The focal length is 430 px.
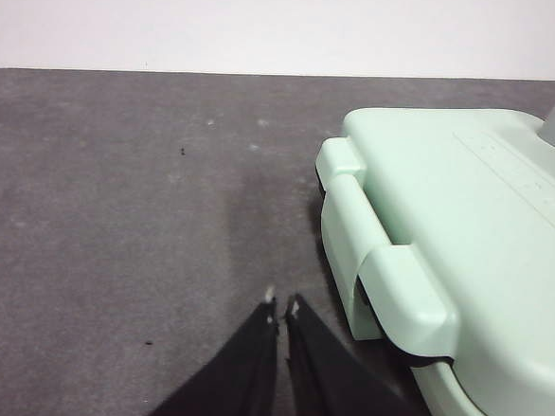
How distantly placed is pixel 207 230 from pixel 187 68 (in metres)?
0.413

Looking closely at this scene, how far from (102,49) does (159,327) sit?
1.700 feet

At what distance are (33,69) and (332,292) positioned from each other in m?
0.591

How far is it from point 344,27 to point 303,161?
1.097ft

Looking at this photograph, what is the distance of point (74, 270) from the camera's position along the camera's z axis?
29.4cm

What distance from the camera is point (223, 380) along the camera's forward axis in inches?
3.13

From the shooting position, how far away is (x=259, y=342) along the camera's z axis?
0.092 m

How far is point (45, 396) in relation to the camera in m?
0.219

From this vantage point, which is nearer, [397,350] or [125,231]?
[397,350]

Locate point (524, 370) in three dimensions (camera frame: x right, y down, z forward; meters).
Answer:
(0.088, 0.058, 0.153)

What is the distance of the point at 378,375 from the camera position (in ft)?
0.787

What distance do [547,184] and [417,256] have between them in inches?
4.22

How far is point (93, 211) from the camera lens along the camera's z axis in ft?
1.153

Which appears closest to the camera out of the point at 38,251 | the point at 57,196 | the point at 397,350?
the point at 397,350

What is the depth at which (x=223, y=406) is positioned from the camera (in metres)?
0.072

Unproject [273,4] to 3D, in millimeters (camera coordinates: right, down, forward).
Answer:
(-6, -302, 639)

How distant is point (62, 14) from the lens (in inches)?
23.76

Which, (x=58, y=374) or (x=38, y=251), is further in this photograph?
(x=38, y=251)

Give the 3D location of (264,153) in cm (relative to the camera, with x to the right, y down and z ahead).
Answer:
(-1.4, -5.8, 45.8)

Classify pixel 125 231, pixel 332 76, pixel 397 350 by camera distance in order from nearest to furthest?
pixel 397 350, pixel 125 231, pixel 332 76

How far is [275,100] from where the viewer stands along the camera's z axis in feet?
1.956

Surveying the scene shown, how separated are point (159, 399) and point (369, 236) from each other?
5.37 inches

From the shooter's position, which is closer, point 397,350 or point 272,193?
point 397,350
